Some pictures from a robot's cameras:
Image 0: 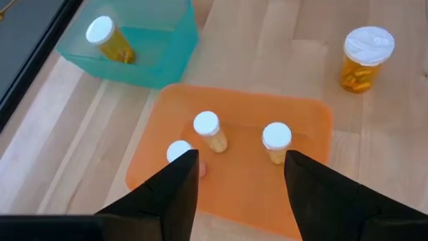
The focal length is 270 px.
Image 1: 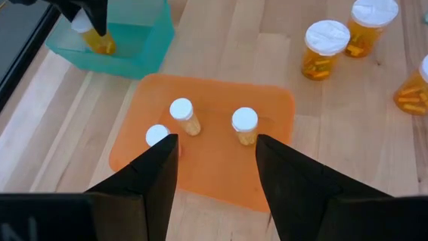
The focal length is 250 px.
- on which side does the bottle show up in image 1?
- right
